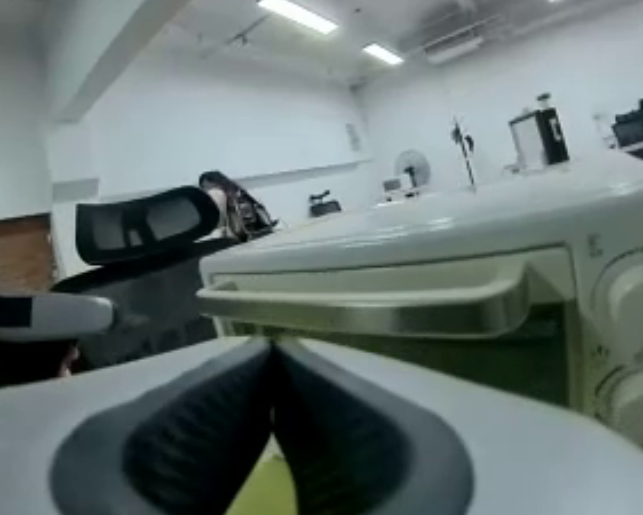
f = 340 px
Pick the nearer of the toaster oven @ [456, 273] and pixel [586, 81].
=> The toaster oven @ [456, 273] is the nearer one.
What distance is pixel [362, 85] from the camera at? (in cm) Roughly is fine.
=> Maybe 599cm.
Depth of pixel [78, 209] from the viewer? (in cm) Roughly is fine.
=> It's roughly 61cm from the lens.
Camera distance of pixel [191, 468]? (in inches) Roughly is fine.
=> Pixel [191, 468] sits about 3in away.
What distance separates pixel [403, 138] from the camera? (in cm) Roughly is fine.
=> Estimated at 595cm.
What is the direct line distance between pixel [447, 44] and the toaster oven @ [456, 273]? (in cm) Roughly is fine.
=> 616cm or so.
